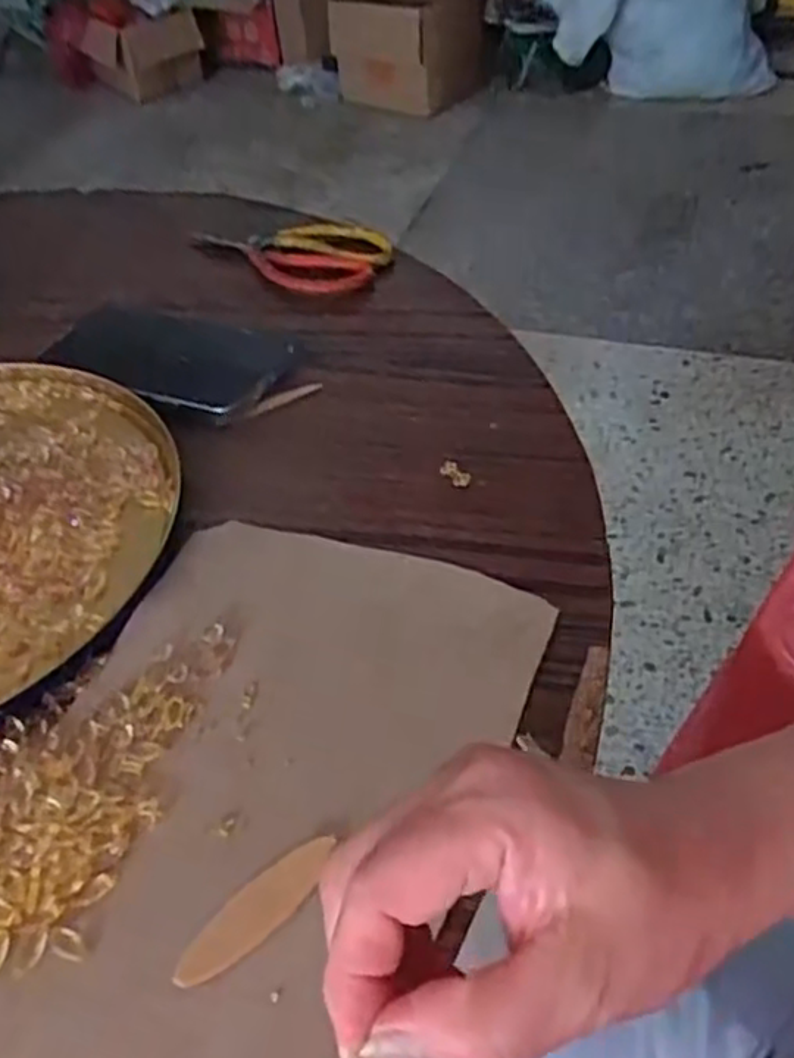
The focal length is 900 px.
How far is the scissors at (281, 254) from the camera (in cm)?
64.0
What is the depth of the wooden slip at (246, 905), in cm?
32.8
